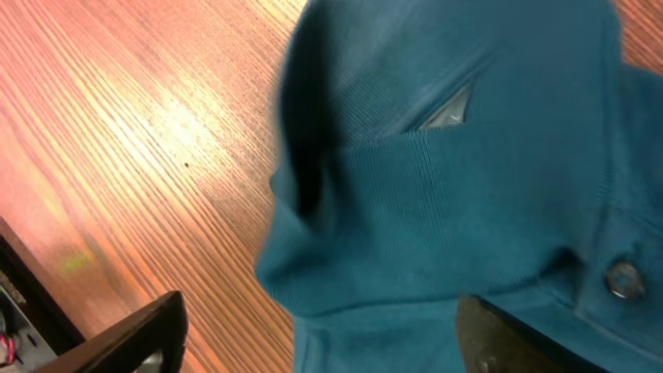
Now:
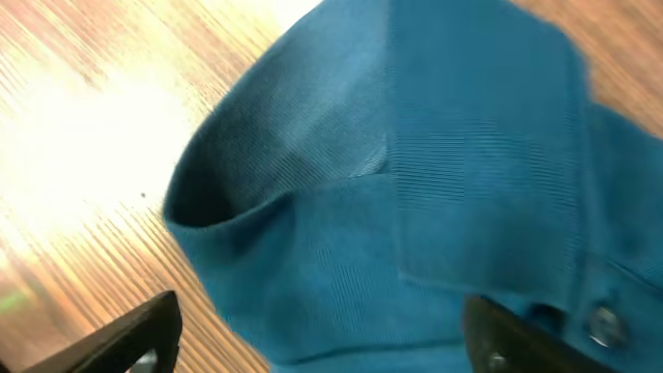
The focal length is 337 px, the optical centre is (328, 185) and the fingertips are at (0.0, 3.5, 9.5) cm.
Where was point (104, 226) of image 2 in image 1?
[152, 194]
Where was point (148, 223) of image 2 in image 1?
[190, 191]
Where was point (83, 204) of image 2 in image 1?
[135, 173]
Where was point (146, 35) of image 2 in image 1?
[192, 15]
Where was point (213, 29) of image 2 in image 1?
[253, 7]
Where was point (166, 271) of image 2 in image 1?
[205, 236]
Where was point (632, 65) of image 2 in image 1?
out of view
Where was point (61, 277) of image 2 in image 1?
[115, 240]
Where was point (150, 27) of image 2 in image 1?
[196, 7]
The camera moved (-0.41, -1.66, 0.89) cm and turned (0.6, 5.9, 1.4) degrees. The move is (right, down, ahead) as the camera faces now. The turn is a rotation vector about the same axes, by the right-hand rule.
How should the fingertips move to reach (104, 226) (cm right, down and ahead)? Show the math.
In image 1: (152, 194)
Lens distortion: small
Corrected for the turn = (152, 194) rotated by (-0.6, -5.9, -1.4) degrees = (105, 203)
Disparity in y = 203 - 226 = -23 px
Pixels from centre = 203 - 185 = 18 px
Depth = (focal length * move down - pixels from centre * move ahead) / disparity = (337 * (-1.66) - 18 * 0.89) / (-23) = (-559.42 - 16.02) / (-23) = -575.44 / (-23) = 25.0 cm
Right of the camera ≈ -16.8 cm
Down from the camera ≈ 3.1 cm
Offset = (right, down, depth) - fingertips = (-16.8, 3.1, 25.0) - (0.0, 3.5, 9.5) = (-16.8, -0.4, 15.5) cm
Between the fingers? no
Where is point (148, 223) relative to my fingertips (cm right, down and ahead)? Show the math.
In image 1: (190, 191)
Lens distortion: small
Corrected for the turn = (190, 191) rotated by (-0.6, -5.9, -1.4) degrees = (148, 199)
Disparity in y = 199 - 223 = -24 px
Pixels from centre = 199 - 185 = 14 px
Depth = (focal length * move down - pixels from centre * move ahead) / disparity = (337 * (-1.66) - 14 * 0.89) / (-24) = (-559.42 - 12.46) / (-24) = -571.88 / (-24) = 23.8 cm
Right of the camera = (x - centre x) * depth / focal length = (148 - 328) * 23.8 / 337 = -12.7 cm
Down from the camera = (y - centre y) * depth / focal length = (223 - 185) * 23.8 / 337 = 2.7 cm
Offset = (right, down, depth) - fingertips = (-12.7, 2.7, 23.8) - (0.0, 3.5, 9.5) = (-12.7, -0.8, 14.3) cm
Between the fingers? no
